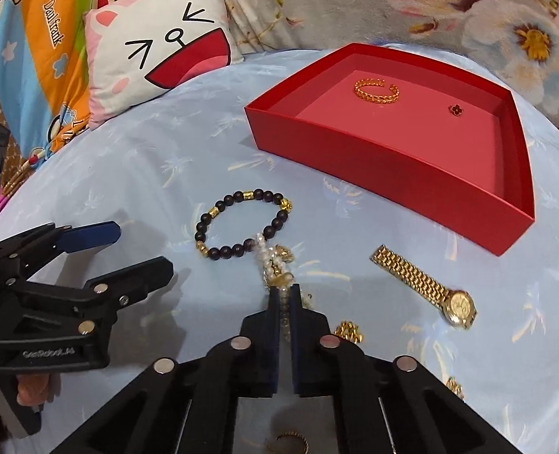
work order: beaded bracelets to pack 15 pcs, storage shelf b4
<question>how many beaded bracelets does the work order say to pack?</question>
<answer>15 pcs</answer>
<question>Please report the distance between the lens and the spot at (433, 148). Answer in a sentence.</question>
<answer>The z-distance from the camera to the spot at (433, 148) is 19.9 cm.</answer>
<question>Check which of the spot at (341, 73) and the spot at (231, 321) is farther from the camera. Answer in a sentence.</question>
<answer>Comparing how far the spot at (341, 73) and the spot at (231, 321) are from the camera, the farther is the spot at (341, 73).</answer>
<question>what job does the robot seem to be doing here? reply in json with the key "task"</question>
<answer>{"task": "putting jewelry into a red box"}</answer>
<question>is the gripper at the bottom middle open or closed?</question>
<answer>pretty much closed</answer>
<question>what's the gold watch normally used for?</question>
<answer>telling the time</answer>
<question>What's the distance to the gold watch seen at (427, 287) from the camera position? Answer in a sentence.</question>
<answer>From the lens, the gold watch seen at (427, 287) is about 12.5 cm away.</answer>
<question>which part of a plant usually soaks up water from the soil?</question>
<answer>the roots</answer>
